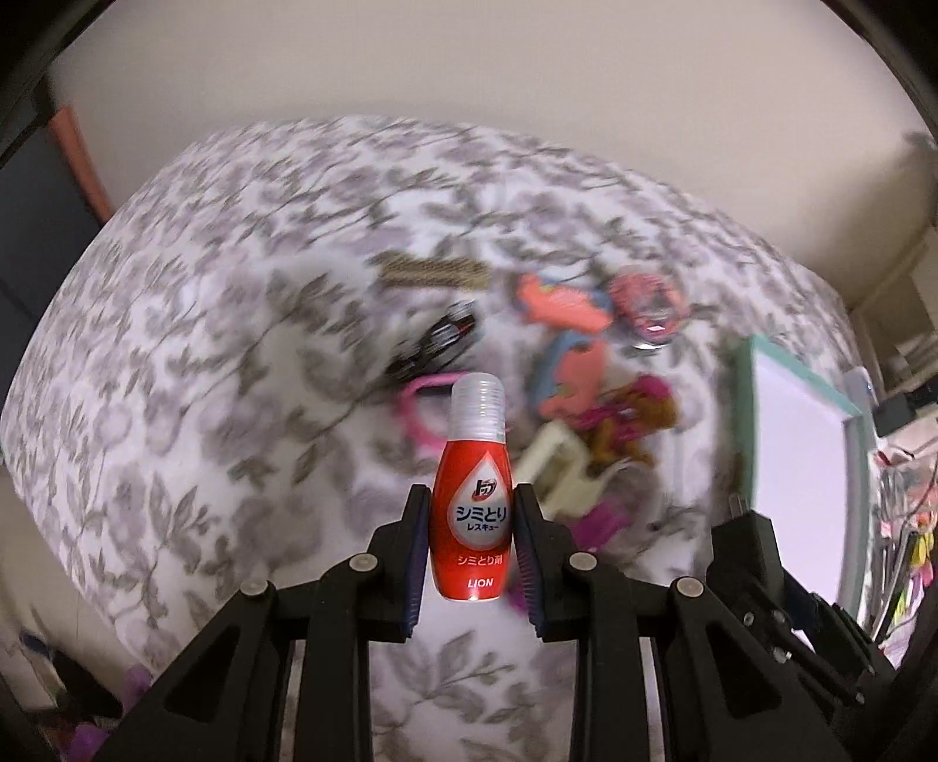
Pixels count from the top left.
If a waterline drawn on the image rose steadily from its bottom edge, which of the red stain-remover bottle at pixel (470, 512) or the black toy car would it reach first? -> the red stain-remover bottle
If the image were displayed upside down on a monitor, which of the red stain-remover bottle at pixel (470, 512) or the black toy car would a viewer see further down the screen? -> the black toy car
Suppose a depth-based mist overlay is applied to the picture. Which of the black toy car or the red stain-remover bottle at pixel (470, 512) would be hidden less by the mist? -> the red stain-remover bottle
